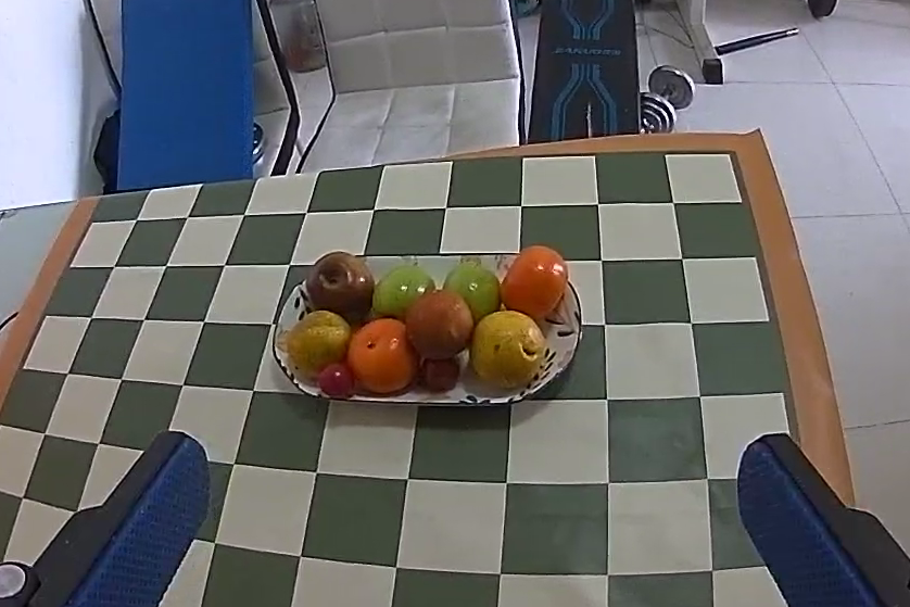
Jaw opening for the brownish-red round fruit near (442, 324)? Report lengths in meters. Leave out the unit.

0.052

